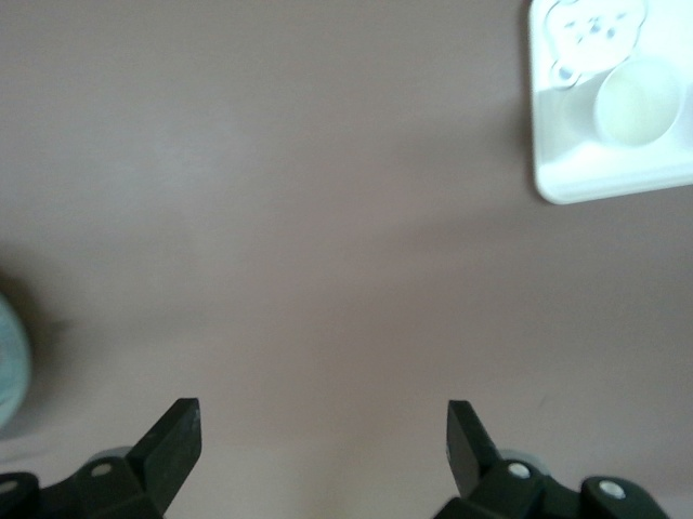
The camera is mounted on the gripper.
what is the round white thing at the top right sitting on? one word Tray
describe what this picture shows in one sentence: A plain greyish surface with part of a white tray-like item at the top right, a pale teal rounded object at the left edge, and two black gripper fingers at the bottom.
Which sits in front relative to the camera, the tray @ (606, 183) or the point @ (635, 101)? The point @ (635, 101)
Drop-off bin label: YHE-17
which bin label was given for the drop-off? The drop-off bin label is YHE-17.
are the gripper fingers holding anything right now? No, they're empty
